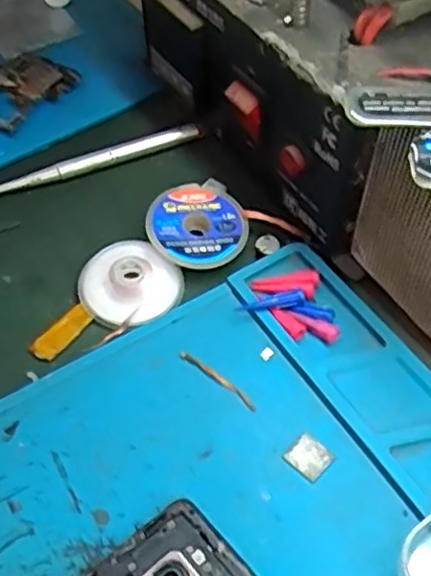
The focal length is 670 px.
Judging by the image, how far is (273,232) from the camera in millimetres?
303

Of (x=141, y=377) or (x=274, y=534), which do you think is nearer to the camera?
(x=274, y=534)

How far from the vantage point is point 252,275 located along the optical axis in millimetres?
293

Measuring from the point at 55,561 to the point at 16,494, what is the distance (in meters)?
0.029

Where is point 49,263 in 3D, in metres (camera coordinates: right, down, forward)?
(-0.076, -0.011, 0.305)

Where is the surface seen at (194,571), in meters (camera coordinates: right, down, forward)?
(-0.007, 0.092, 0.215)

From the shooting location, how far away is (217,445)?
24.8cm

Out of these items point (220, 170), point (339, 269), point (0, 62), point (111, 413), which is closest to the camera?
point (111, 413)

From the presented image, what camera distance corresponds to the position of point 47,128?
0.356 metres

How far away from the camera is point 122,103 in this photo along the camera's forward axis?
370 millimetres

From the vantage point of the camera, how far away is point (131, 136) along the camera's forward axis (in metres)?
0.352

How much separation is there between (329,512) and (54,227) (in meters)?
0.183

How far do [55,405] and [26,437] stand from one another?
0.016 metres

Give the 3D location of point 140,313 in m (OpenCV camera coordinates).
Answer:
(-0.032, 0.011, 0.285)

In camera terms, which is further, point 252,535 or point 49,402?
point 49,402

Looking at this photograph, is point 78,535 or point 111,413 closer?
point 78,535

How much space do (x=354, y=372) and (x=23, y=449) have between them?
0.130 m

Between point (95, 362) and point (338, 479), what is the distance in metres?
0.106

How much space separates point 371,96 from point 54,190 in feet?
0.574

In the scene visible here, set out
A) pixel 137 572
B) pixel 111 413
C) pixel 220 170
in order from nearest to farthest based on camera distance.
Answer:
pixel 137 572 → pixel 111 413 → pixel 220 170

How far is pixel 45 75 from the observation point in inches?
14.72

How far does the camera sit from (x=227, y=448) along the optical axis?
0.247 meters

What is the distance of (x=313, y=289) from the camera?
282 millimetres
